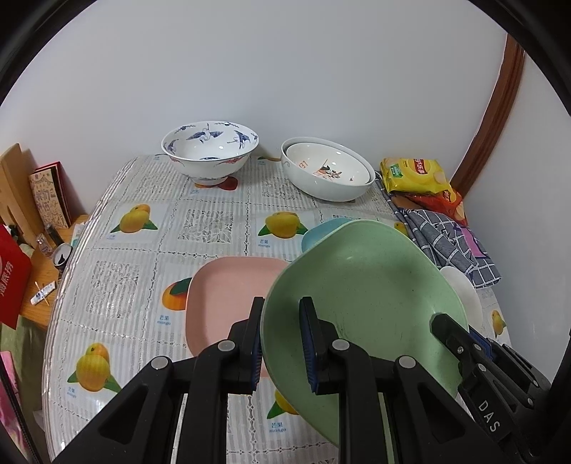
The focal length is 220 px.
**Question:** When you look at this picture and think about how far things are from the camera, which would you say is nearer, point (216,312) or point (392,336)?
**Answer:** The nearer one is point (392,336).

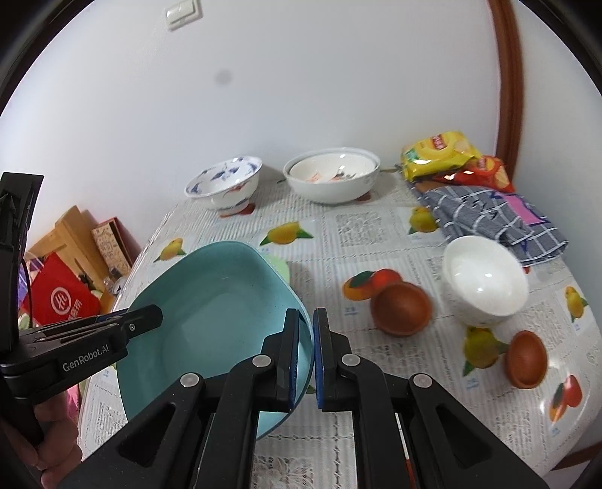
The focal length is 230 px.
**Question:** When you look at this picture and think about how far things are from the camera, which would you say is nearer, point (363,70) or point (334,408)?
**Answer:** The nearer one is point (334,408).

